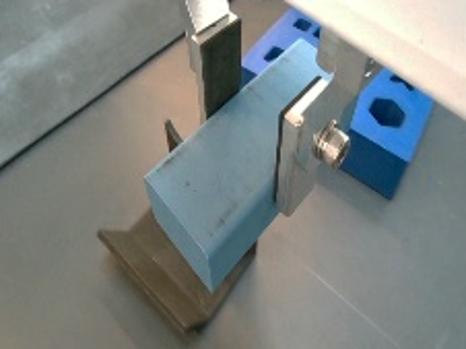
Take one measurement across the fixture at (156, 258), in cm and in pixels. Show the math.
Physical size: about 12.6 cm
Endpoints: (114, 230), (222, 302)
Size in the image = sqrt((222 - 114)^2 + (302 - 230)^2) = 130 px
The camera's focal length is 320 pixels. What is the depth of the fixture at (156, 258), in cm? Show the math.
Depth = focal length * physical size / size in the image = 320 * 12.6 / 130 = 31.0 cm
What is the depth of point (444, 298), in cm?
32.8
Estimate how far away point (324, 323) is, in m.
0.314
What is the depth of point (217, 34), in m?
0.126
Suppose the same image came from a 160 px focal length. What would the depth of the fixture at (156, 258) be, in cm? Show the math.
Depth = focal length * physical size / size in the image = 160 * 12.6 / 130 = 15.5 cm
